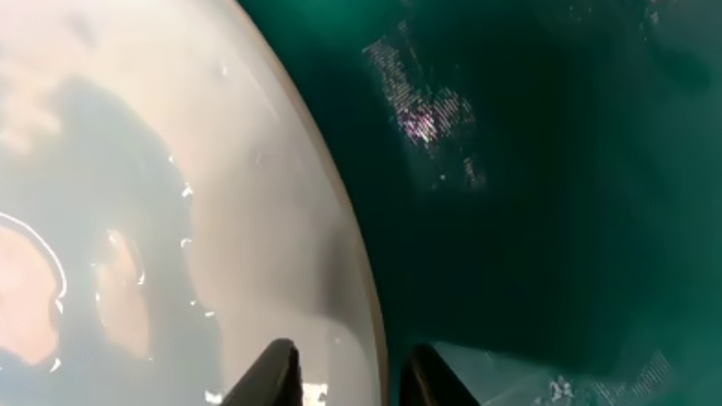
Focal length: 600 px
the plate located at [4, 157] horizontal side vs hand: Left.
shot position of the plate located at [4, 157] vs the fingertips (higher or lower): Higher.
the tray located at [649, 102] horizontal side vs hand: Right.
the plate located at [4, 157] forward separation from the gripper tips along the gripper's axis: 4 centimetres.
